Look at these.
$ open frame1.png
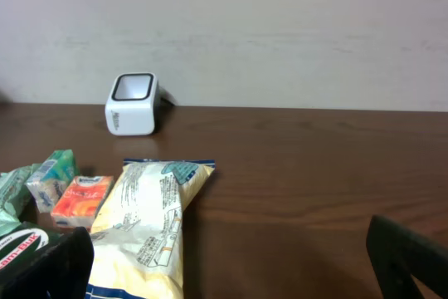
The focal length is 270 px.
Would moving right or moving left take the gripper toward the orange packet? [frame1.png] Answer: left
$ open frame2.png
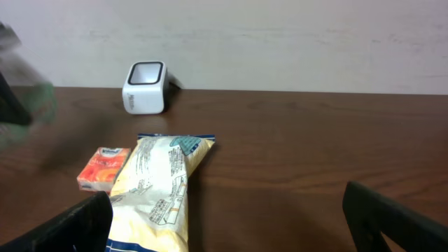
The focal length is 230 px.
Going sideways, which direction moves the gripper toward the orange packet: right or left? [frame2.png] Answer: left
